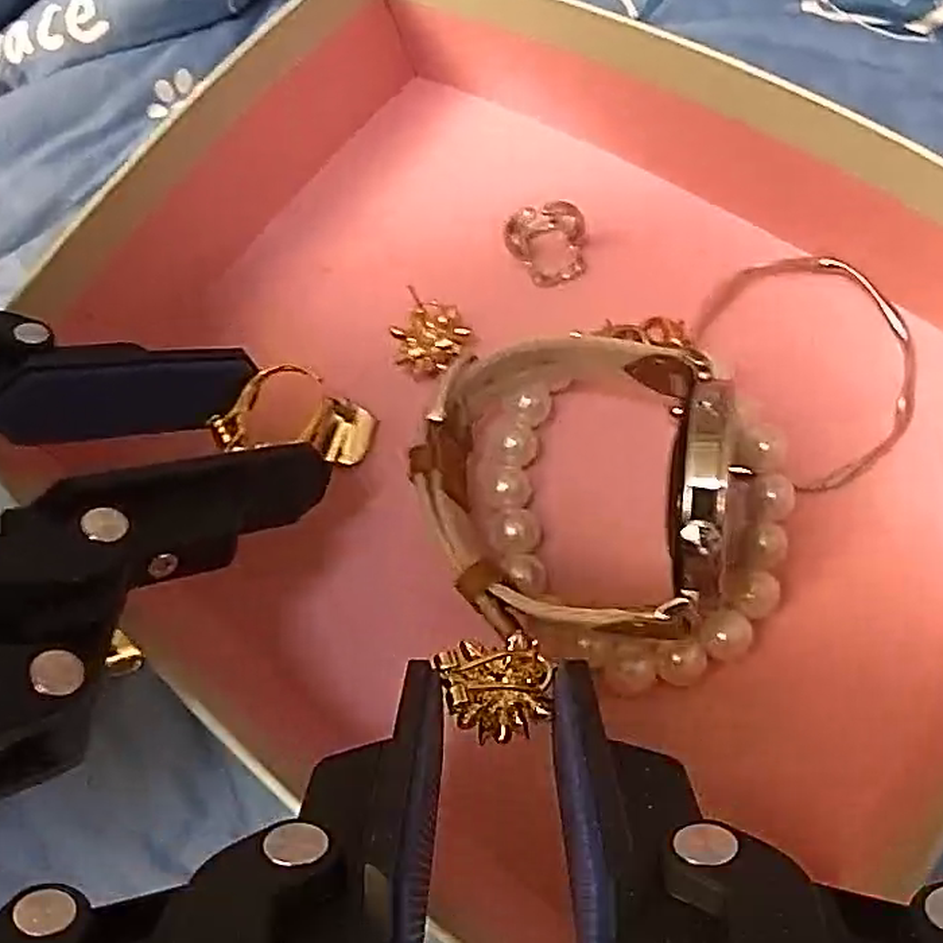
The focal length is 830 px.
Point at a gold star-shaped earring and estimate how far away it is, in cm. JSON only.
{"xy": [497, 693], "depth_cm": 12.2}
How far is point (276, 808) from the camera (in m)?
0.157
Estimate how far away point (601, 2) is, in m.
0.208
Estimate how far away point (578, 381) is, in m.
0.175
